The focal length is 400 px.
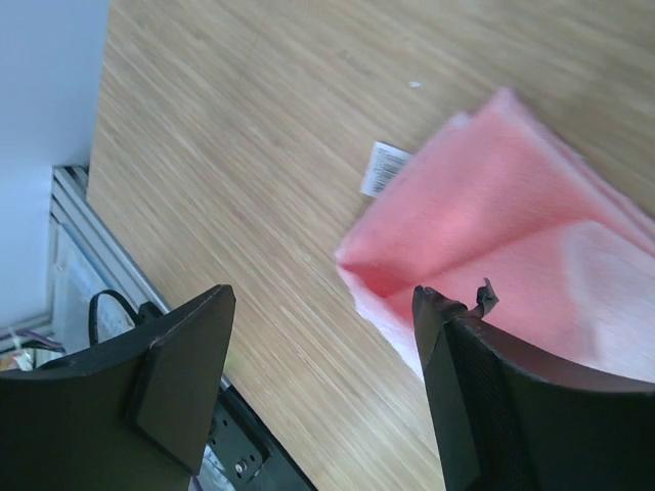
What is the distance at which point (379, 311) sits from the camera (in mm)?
211

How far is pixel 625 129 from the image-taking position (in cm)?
15.2

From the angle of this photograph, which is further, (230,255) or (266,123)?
(230,255)

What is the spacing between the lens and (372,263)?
0.705 feet

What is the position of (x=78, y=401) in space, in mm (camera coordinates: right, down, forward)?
(-37, 23, 58)

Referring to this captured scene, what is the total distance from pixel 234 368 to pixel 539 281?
0.27 metres

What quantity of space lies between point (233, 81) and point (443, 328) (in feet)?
0.74

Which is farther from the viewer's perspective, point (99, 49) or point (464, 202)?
point (99, 49)

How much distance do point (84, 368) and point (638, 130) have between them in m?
0.19

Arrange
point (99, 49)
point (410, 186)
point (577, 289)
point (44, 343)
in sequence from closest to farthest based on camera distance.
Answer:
point (577, 289) → point (410, 186) → point (99, 49) → point (44, 343)

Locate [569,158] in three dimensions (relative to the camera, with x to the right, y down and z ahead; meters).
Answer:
(0.099, -0.036, 0.163)

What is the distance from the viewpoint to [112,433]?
2.66 inches

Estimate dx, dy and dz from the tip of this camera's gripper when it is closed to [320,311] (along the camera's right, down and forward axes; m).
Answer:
(-0.003, 0.027, 0.125)

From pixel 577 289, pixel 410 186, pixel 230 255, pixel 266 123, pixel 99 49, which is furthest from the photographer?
pixel 99 49

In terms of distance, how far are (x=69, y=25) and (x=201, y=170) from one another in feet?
0.69

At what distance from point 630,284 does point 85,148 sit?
1.771 ft

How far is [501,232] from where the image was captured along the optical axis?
178 mm

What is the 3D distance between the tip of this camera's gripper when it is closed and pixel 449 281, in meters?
0.08

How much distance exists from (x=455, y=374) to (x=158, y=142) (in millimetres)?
317

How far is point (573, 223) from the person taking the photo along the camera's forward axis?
0.536ft

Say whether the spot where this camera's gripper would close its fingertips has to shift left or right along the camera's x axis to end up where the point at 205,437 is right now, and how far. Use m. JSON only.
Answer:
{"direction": "left", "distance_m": 0.034}

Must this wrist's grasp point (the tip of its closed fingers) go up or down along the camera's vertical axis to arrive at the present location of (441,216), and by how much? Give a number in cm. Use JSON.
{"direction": "up", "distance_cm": 3.2}

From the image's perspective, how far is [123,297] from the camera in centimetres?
40.6

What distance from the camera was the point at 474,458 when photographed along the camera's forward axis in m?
0.09

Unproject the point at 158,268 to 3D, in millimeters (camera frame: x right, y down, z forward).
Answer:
(-167, 23, 391)

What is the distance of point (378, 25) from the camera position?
0.20m

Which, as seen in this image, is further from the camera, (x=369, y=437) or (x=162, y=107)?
(x=162, y=107)
